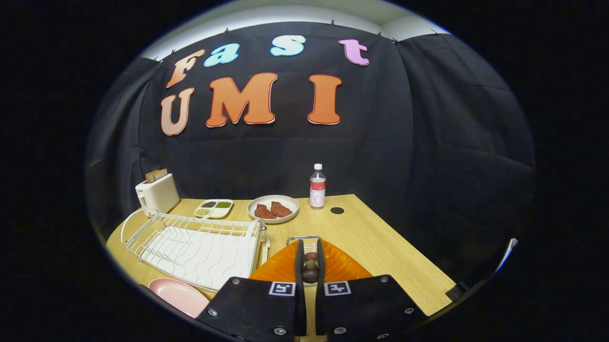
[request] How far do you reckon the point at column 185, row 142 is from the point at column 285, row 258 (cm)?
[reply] Approximately 82.6 cm.
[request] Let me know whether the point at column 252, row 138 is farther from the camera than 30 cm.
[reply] yes
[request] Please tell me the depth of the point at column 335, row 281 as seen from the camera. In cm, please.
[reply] The camera is 7.0 cm from the point at column 335, row 281.
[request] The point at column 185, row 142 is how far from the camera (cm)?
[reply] Depth: 58.9 cm.
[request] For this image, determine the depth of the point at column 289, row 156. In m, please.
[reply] Its depth is about 0.687 m.
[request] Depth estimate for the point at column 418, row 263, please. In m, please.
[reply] Approximately 0.245 m.
